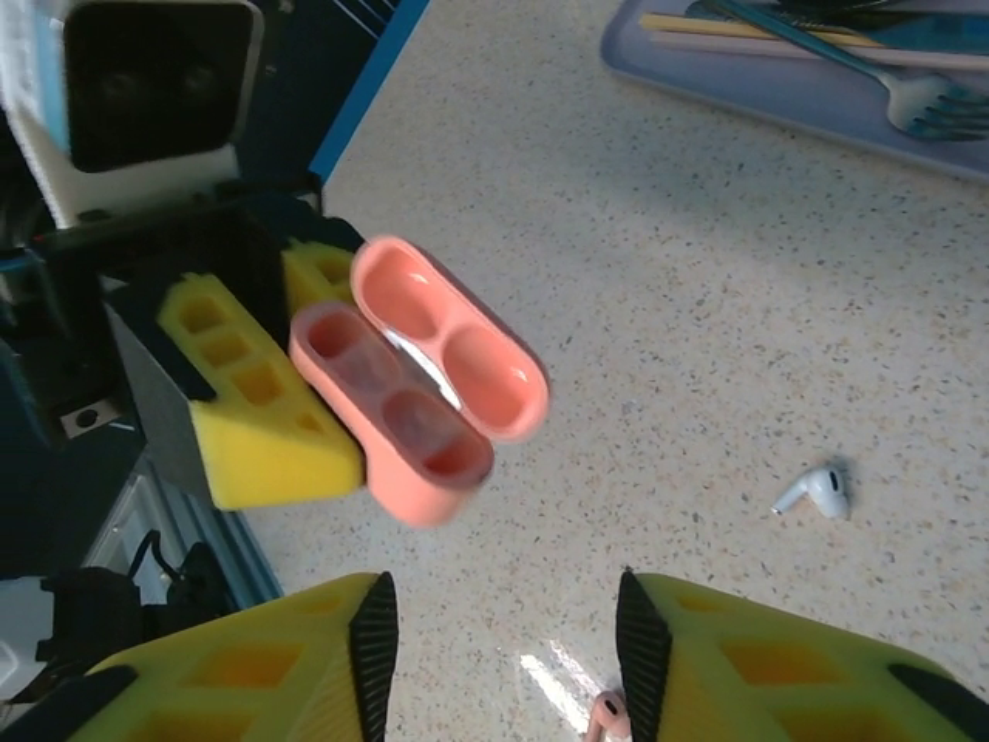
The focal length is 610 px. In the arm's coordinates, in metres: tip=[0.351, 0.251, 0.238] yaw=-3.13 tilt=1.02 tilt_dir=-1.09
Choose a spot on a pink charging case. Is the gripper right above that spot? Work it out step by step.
Pink charging case: at (421, 385)
Spot straight below the gripper: (816, 617)
Gap right in the picture ~ -0.035 m
Gap up in the picture ~ 0.049 m
Picture right, in the arm's axes = (cos(yaw), sin(yaw)) = (cos(-3.13), sin(-3.13)) = (-1.000, -0.012)
Picture up, in the arm's axes = (-sin(yaw), cos(yaw)) = (0.012, -1.000)
Move = gap right * picture right + gap up * picture up = -0.035 * (-1.000, -0.012) + 0.049 * (0.012, -1.000) = (0.036, -0.049) m
New position = tip + move = (0.351, 0.251) + (0.036, -0.049) = (0.387, 0.202) m
Distance to move = sqrt(0.036**2 + (-0.049)**2) = 0.061 m
Lined up (within 0.02 m)? 0.061 >= 0.02, so no
